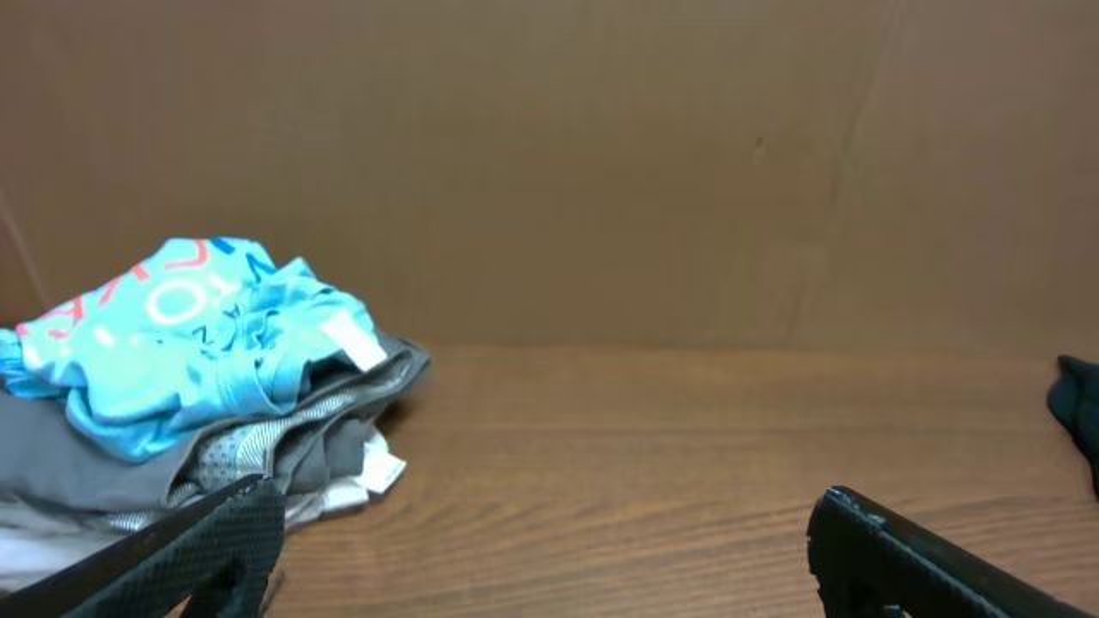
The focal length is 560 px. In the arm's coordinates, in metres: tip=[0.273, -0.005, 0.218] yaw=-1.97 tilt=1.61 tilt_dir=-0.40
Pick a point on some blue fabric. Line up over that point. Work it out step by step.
Blue fabric: pixel (177, 351)
Spot straight below the gripper: below the picture
Offset right in the picture ≈ -0.227 m
Offset up in the picture ≈ 0.237 m
Picture right, in the arm's axes = (cos(yaw), sin(yaw)) = (cos(-1.97), sin(-1.97)) = (-0.389, -0.921)
Picture up, in the arm's axes = (-sin(yaw), cos(yaw)) = (0.921, -0.389)
Move = offset right · picture right + offset up · picture up = -0.227 · (-0.389, -0.921) + 0.237 · (0.921, -0.389) = (0.307, 0.117) m
New position = tip + move = (0.273, -0.005) + (0.307, 0.117) = (0.580, 0.112) m
Distance to move = √(0.307² + 0.117²) = 0.329 m
Lined up to begin with (within 0.02 m)? 0.329 ≥ 0.02, so no
